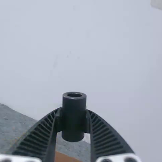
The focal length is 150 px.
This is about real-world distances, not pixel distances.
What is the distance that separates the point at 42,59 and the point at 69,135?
28.2cm

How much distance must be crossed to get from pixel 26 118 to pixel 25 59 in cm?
14.7

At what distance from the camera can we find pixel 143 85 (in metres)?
0.333

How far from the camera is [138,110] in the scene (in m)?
0.341

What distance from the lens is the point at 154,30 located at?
0.320 metres

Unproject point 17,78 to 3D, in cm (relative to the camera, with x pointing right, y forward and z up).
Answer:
(-16.2, 39.0, 0.6)

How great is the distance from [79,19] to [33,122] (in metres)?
0.266

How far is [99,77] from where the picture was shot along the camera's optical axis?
349 millimetres

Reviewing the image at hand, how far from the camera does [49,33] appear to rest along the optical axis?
36.1cm

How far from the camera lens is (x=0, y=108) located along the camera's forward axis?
387 mm

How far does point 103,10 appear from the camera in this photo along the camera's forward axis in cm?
33.5

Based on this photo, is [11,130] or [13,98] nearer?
[11,130]

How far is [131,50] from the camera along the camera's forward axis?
0.331 metres

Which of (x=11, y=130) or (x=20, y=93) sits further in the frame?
(x=20, y=93)

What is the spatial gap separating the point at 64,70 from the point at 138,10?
0.681 ft

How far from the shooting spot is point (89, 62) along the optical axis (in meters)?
0.350

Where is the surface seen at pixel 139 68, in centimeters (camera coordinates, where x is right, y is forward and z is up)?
(12.8, 33.1, 2.6)

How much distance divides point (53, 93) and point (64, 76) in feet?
0.165

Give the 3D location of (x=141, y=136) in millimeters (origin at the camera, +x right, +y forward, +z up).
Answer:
(138, 345, -127)

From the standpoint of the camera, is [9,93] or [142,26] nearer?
[142,26]

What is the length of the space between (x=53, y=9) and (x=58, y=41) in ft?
0.240
